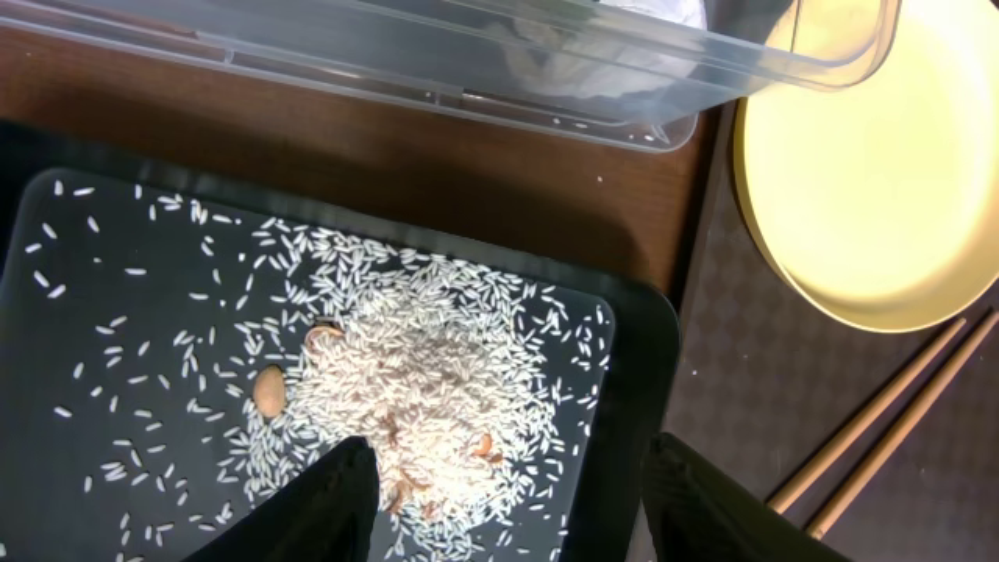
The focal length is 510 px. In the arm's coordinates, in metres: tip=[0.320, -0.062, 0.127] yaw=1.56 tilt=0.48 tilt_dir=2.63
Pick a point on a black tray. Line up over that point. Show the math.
Black tray: at (33, 153)
Spot straight below the gripper: (428, 348)
Offset right in the image: about -0.141 m
Offset up in the image: about 0.074 m
Image right, in the arm's axes = (cos(yaw), sin(yaw)) = (cos(1.56), sin(1.56)) = (0.011, 1.000)
Image up, in the arm's axes = (-sin(yaw), cos(yaw)) = (-1.000, 0.011)
Move = offset right * image right + offset up * image up = -0.141 * (0.011, 1.000) + 0.074 * (-1.000, 0.011) = (-0.076, -0.140) m
New position = tip + move = (0.320, -0.062) + (-0.076, -0.140) = (0.244, -0.202) m
Distance to move = sqrt((-0.076)^2 + (-0.140)^2) = 0.159 m
Lined up before the move (within 0.02 m)? 0.159 >= 0.02, so no
